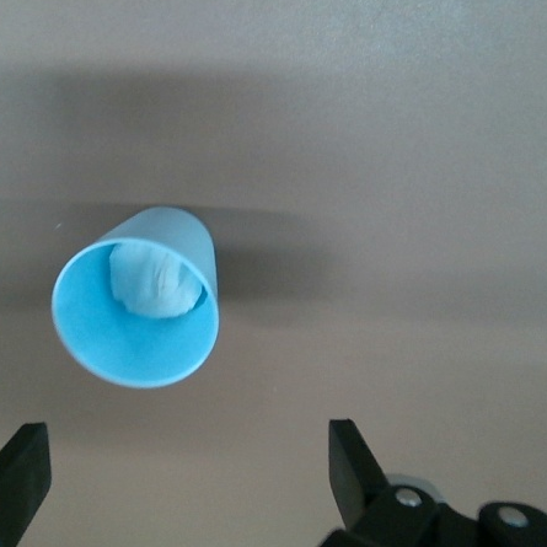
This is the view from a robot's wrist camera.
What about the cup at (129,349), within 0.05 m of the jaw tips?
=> no
